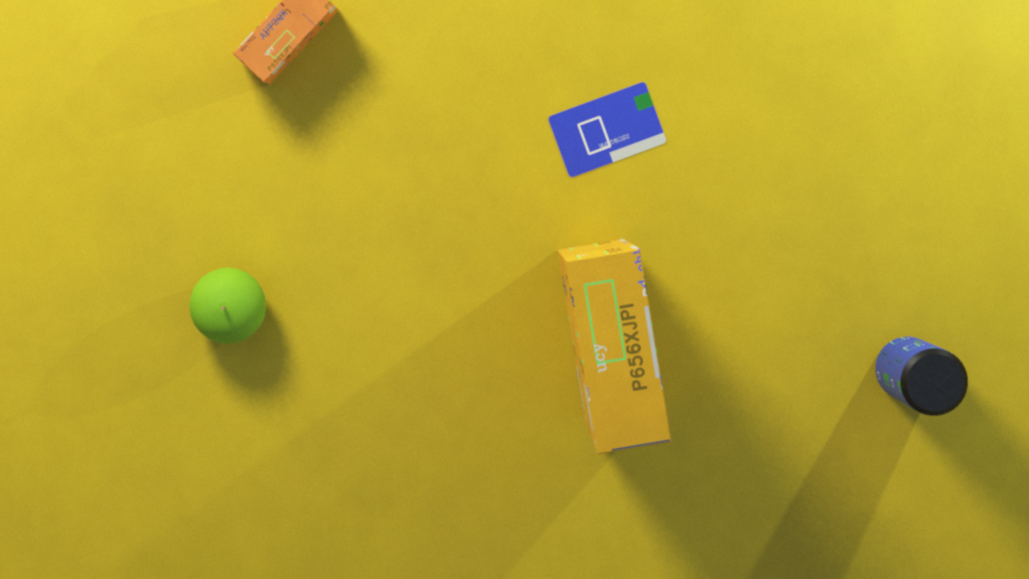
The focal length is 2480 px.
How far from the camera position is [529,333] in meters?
2.06

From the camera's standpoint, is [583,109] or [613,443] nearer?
[613,443]

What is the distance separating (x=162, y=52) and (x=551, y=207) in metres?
0.34

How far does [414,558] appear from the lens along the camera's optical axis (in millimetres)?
2074

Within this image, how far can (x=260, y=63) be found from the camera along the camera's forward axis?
199.4 cm

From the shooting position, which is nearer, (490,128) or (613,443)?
(613,443)

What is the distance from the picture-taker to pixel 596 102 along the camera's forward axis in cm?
205.5

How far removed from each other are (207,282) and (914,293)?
0.58m

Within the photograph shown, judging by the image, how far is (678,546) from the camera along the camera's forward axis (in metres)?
2.08

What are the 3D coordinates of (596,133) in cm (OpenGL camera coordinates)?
(6.8, 13.0, -205.6)

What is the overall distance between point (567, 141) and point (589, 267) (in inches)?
9.40

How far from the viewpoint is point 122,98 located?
205.0cm

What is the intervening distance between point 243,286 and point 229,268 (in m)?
0.02

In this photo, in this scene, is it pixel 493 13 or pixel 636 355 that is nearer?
pixel 636 355

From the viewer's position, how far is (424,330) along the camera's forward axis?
6.771 feet

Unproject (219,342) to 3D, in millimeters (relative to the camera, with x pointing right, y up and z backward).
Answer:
(-241, -43, -2027)

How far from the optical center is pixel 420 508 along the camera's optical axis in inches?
81.57
